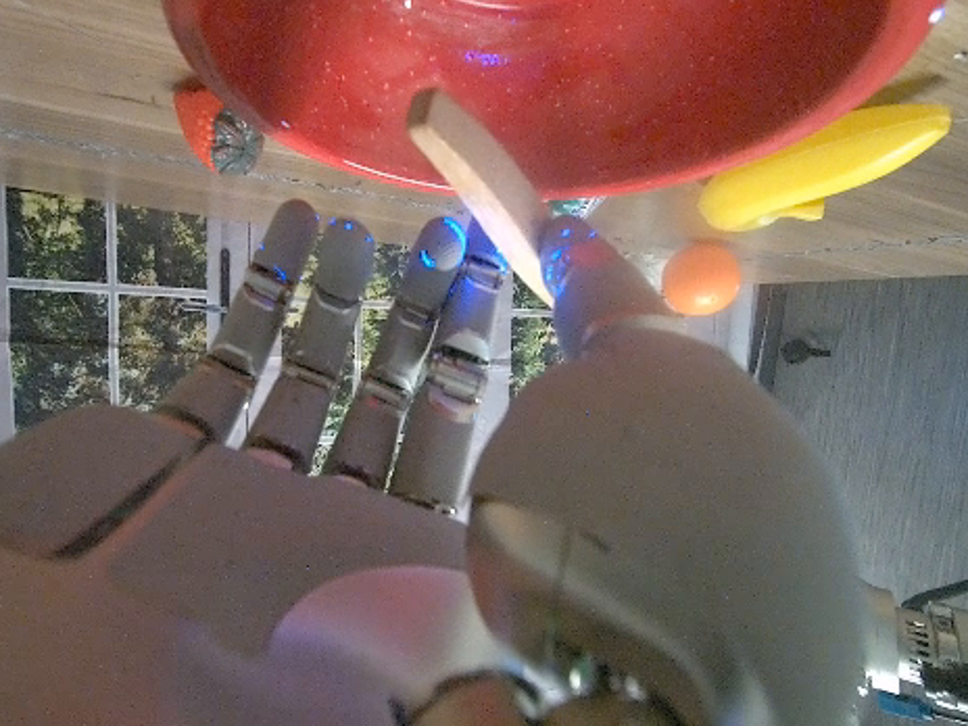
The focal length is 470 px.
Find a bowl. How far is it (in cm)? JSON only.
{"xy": [581, 69], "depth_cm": 17.3}
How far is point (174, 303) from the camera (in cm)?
64.2
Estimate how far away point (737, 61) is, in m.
0.134
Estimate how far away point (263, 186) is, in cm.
45.5
